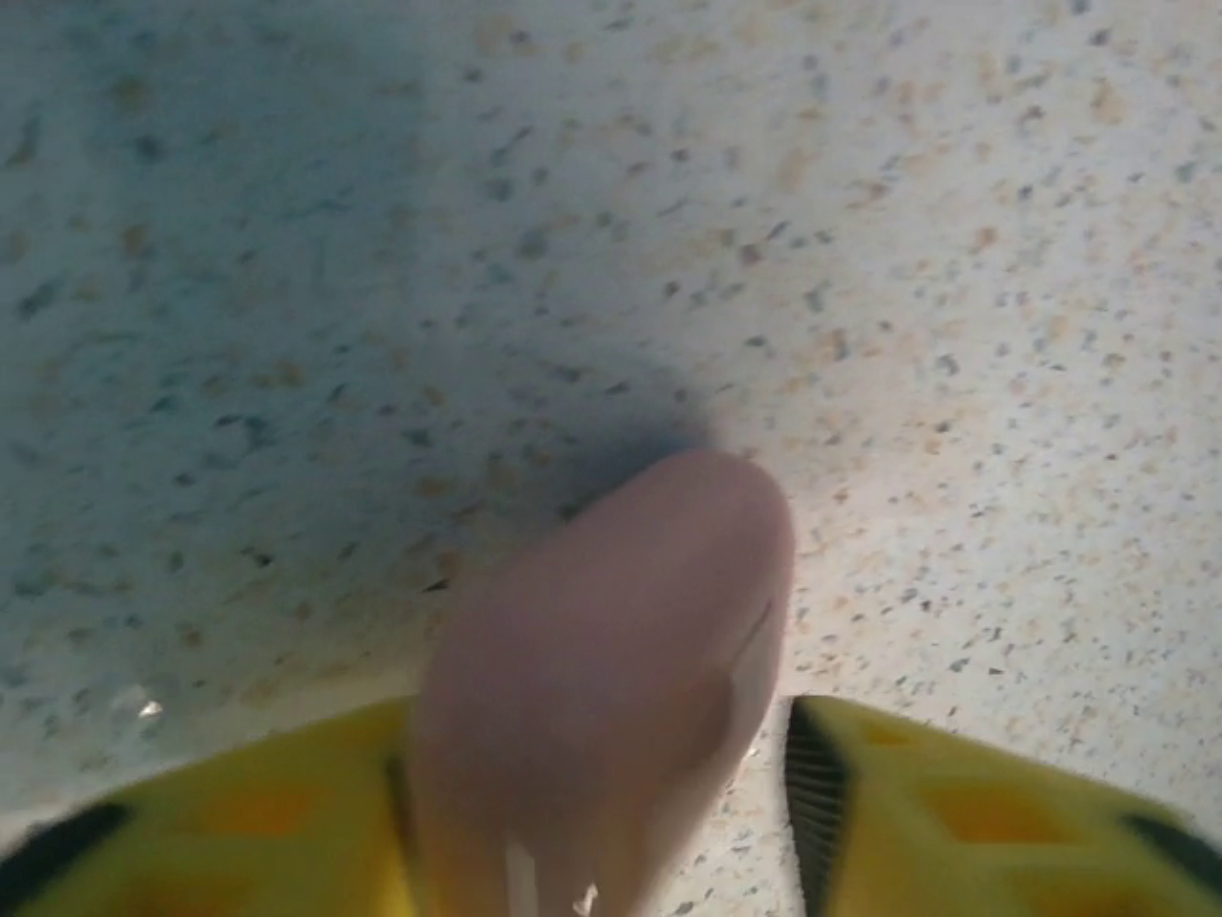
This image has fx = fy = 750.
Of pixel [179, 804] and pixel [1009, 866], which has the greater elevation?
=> pixel [1009, 866]
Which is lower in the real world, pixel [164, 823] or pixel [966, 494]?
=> pixel [966, 494]
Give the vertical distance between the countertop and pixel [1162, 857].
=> 6.5 cm
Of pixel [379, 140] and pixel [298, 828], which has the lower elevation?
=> pixel [379, 140]
